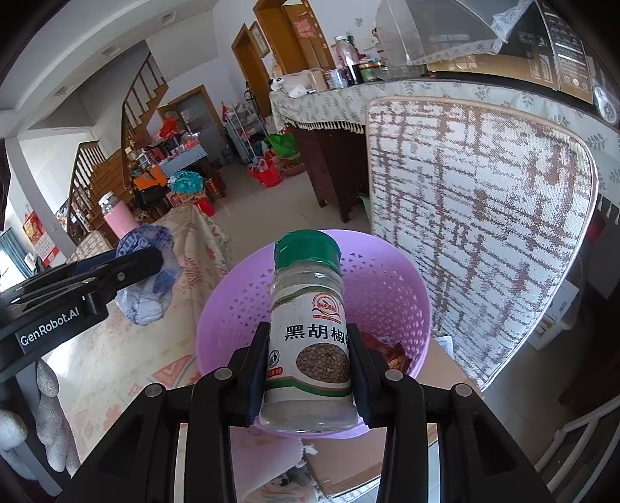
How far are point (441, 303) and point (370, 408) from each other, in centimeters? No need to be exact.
43 cm
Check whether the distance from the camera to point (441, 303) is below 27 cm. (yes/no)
No
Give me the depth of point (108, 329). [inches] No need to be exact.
13 in
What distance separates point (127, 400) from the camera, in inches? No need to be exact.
8 in
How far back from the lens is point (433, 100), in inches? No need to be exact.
10 in
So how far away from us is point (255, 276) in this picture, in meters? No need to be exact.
0.28 m
